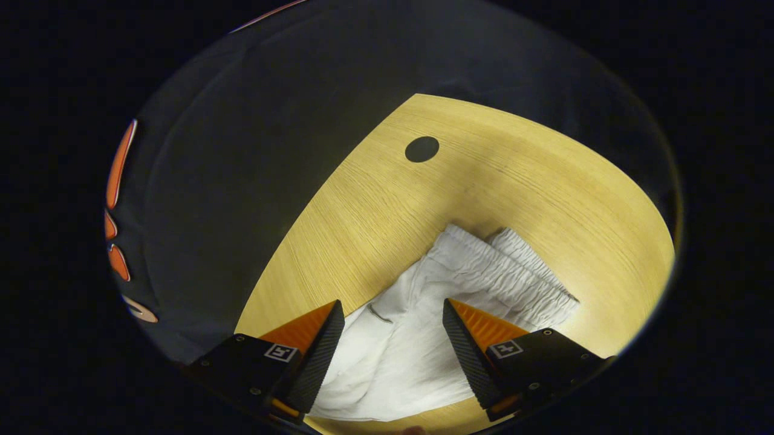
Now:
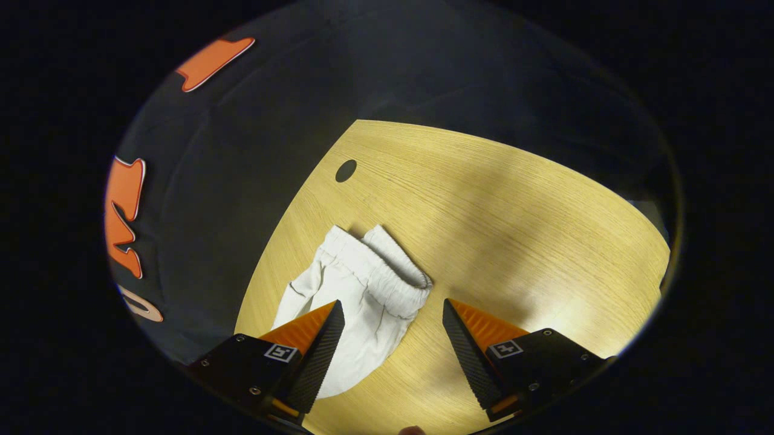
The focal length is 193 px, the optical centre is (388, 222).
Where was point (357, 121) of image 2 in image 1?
[417, 94]
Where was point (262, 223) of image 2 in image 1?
[285, 207]
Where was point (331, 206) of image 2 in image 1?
[405, 193]
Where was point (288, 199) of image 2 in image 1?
[324, 177]
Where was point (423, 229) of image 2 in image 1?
[551, 236]
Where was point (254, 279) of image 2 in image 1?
[268, 276]
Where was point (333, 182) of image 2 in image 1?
[403, 162]
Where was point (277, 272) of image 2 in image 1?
[306, 268]
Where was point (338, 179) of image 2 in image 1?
[412, 158]
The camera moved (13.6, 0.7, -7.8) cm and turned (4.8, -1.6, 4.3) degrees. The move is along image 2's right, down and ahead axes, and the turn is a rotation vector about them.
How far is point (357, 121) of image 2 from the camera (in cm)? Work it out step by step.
Same point in image 1: (417, 94)
Lens distortion: too large to triangulate
Depth by eye ~ 45.4 cm
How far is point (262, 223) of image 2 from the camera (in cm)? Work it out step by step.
Same point in image 1: (285, 207)
Lens distortion: too large to triangulate
Depth by eye ~ 44.5 cm
